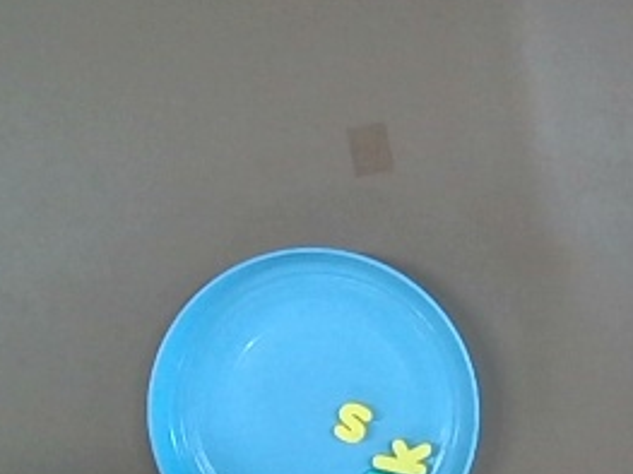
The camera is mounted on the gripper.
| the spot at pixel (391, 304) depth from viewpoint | 22.2 inches |
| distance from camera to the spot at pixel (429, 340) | 22.0 inches |
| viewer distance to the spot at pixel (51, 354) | 23.6 inches |
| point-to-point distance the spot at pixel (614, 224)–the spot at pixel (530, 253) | 2.1 inches |
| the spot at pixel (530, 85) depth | 22.2 inches |
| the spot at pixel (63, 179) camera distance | 23.8 inches |
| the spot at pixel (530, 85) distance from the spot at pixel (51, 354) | 13.3 inches |
